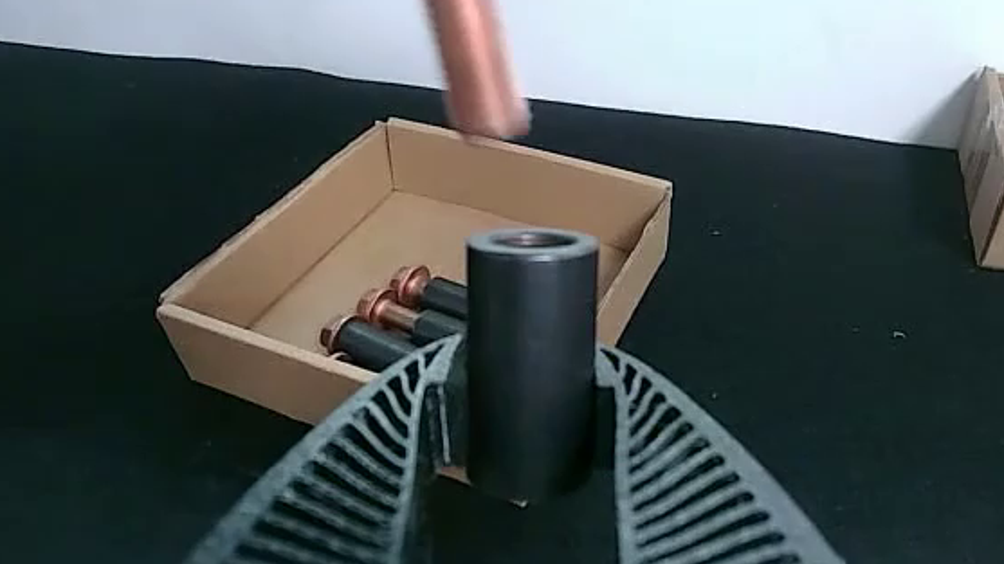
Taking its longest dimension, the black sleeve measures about 4.2 cm.
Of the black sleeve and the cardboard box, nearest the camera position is the black sleeve.
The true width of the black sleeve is 1.9 cm.
